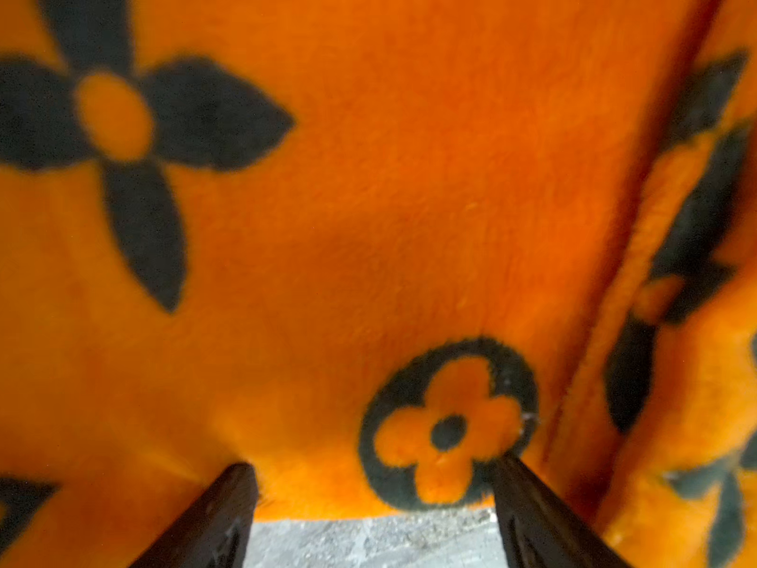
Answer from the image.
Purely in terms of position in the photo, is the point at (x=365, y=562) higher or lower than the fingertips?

Lower.

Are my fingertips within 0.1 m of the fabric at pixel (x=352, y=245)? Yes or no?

Yes.

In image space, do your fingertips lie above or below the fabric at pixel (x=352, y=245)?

Below.

